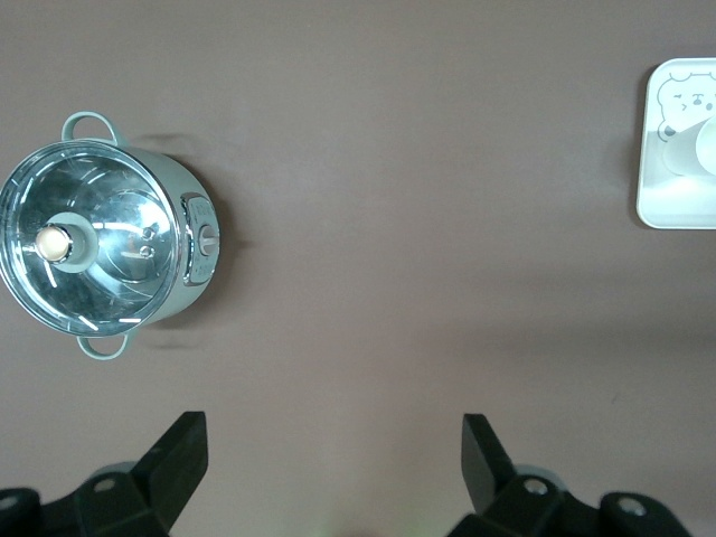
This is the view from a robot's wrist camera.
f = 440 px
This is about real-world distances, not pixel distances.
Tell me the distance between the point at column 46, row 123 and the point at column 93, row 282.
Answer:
26 cm
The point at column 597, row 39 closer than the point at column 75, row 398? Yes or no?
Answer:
yes
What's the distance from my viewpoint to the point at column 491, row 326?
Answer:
63 cm
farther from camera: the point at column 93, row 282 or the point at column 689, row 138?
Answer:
the point at column 93, row 282
